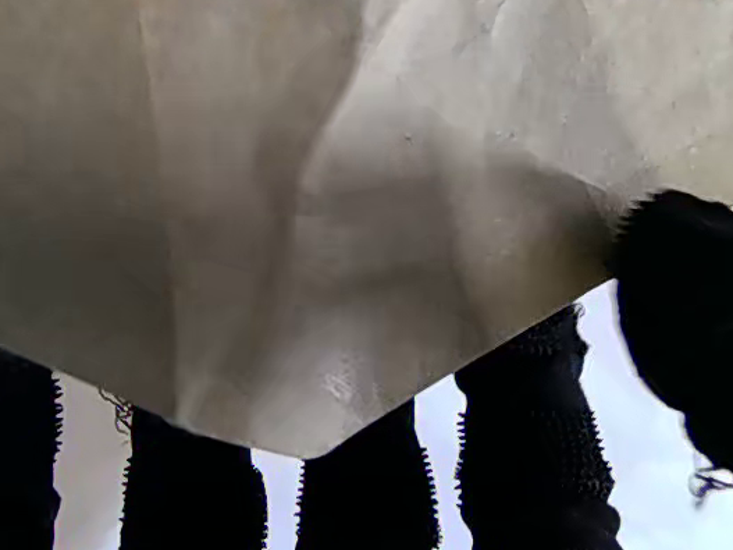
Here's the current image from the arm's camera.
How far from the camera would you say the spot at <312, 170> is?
It's 8.3 cm away.
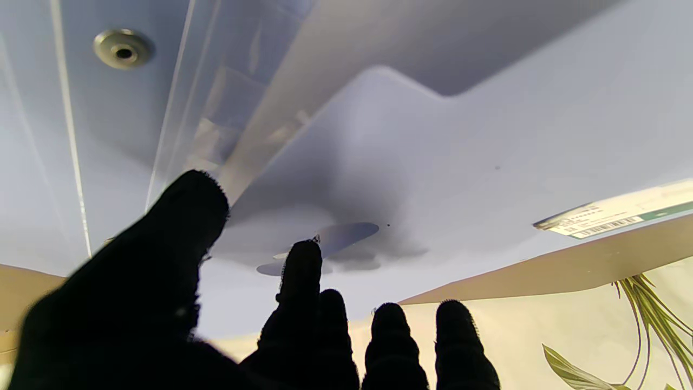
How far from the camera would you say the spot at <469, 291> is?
It's 43.5 cm away.
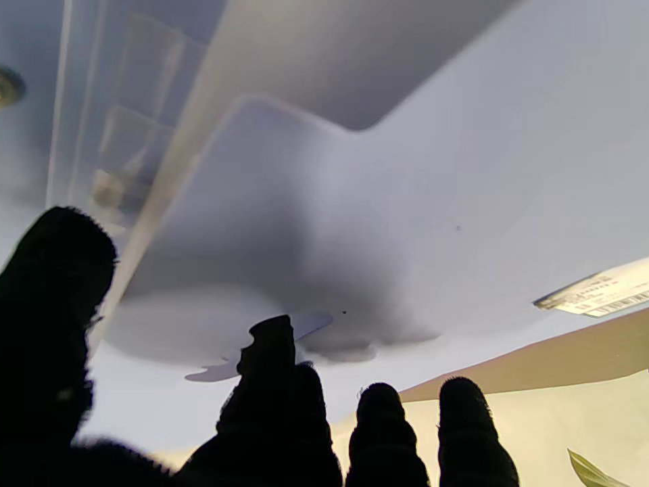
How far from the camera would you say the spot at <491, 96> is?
It's 9.0 cm away.
